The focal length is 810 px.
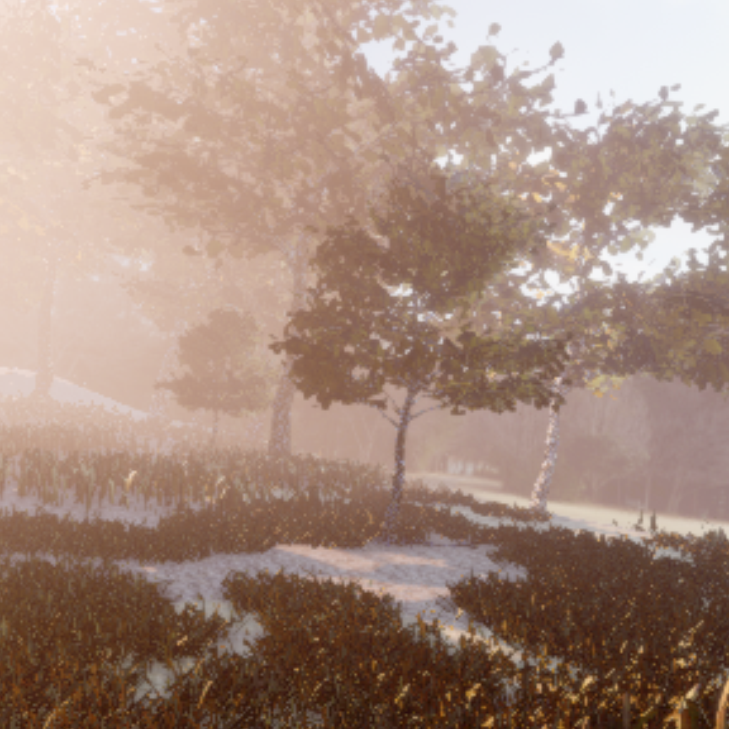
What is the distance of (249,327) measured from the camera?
41.2 m

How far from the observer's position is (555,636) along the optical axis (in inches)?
460

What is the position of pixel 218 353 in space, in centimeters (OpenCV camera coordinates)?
(-752, -48, 4072)

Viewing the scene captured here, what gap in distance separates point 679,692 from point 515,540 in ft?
38.5

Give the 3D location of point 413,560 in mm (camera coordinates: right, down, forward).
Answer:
(1016, 4331, 17641)

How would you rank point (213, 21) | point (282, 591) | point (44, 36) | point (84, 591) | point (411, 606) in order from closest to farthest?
1. point (84, 591)
2. point (282, 591)
3. point (411, 606)
4. point (213, 21)
5. point (44, 36)

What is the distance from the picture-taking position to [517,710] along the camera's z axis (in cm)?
815

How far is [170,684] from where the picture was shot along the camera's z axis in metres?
8.32

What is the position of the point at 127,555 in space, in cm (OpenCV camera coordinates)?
(-440, 355, 1450)

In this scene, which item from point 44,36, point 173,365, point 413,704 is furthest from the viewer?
point 173,365

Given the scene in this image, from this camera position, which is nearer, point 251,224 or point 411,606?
point 411,606

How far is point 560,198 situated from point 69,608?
106ft

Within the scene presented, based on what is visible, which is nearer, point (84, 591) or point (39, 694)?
point (39, 694)

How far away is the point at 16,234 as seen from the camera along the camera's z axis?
180 ft

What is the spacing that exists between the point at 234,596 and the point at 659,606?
24.1ft

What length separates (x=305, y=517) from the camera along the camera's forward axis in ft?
68.2

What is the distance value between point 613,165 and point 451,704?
3653 centimetres

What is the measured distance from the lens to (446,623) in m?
12.3

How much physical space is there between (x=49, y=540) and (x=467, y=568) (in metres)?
8.61

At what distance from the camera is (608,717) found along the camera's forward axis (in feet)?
26.4

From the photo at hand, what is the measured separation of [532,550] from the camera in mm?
18107

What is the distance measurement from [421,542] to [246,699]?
12.5 metres

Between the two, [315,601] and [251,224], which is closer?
[315,601]
